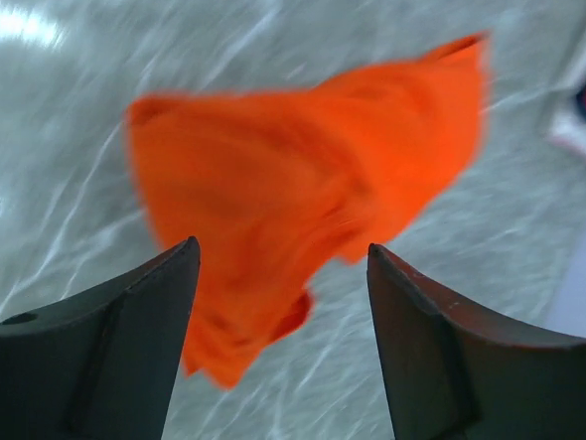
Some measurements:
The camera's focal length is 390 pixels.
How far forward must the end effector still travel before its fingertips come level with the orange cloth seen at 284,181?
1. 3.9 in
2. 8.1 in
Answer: 1
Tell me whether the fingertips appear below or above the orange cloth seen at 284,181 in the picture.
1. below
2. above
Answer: 1
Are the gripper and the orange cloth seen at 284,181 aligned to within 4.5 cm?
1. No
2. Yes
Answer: 1
